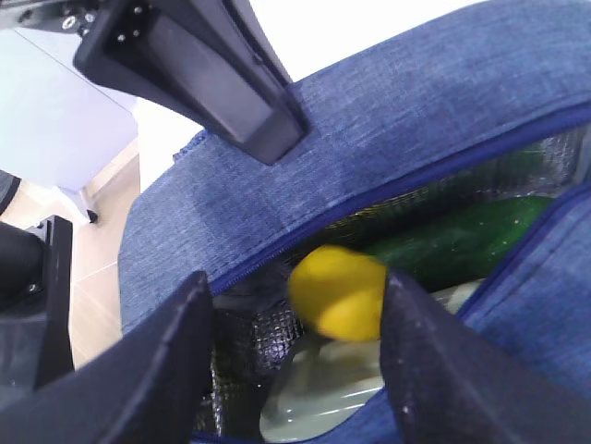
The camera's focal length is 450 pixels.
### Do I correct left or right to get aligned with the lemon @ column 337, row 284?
Right

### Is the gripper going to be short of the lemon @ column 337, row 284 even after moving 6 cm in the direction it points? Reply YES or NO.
YES

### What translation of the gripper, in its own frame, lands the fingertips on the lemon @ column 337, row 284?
Right: 2.3 cm; down: 5.3 cm; forward: 8.4 cm

